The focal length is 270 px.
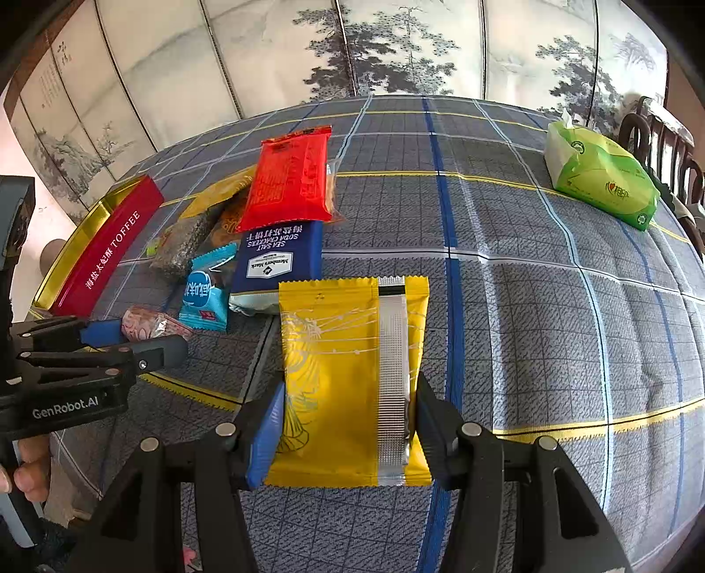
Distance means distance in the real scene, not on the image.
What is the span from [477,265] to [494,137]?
0.812 feet

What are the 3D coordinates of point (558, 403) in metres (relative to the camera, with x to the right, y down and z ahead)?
(0.105, 0.049, 0.098)

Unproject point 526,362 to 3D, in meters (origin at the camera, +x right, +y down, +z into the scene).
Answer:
(0.092, 0.030, 0.115)

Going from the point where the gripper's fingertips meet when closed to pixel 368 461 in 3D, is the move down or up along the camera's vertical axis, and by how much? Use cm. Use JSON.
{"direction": "down", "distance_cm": 2.6}

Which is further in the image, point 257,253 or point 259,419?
point 257,253

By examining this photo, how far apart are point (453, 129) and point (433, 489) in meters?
0.378

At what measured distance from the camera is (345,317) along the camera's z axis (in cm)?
12.0

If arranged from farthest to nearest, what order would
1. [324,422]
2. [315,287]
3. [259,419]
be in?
[315,287], [324,422], [259,419]

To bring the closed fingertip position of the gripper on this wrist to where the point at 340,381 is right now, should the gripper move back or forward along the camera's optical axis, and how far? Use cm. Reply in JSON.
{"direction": "back", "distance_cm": 2.1}

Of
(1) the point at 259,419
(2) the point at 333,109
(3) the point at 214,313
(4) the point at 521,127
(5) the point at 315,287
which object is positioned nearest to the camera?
(1) the point at 259,419

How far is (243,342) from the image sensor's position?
0.153m

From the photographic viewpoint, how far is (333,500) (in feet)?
0.324

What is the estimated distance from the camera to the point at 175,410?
0.131 m

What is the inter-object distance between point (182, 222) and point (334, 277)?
0.152m

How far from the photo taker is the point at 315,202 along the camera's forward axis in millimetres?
154

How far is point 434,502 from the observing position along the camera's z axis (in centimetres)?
9.1

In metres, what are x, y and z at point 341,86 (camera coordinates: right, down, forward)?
(-0.021, -0.771, 0.729)

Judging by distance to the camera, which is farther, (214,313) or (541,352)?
(214,313)

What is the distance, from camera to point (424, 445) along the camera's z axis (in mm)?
86

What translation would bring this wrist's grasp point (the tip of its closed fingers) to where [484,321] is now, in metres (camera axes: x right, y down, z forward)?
(0.073, -0.028, 0.004)

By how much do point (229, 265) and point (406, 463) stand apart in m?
0.152

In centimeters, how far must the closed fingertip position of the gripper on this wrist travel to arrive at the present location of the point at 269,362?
4.6

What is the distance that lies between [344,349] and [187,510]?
12.9cm

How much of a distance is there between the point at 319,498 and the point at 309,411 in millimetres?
44

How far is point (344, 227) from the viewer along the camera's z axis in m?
0.194

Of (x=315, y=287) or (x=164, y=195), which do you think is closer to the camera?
(x=315, y=287)

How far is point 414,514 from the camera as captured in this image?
0.089 metres
